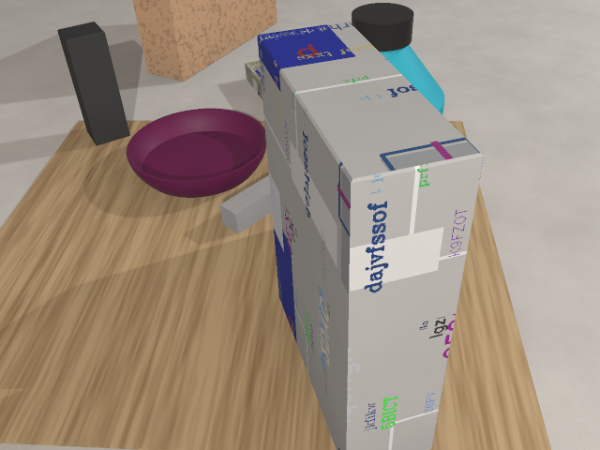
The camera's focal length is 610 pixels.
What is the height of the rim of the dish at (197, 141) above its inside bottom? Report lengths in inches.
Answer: 0.6
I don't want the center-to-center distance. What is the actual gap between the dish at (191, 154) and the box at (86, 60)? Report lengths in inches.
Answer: 1.1
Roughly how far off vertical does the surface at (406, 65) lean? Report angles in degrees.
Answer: 37
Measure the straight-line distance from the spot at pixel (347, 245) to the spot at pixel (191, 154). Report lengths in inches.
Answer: 11.9
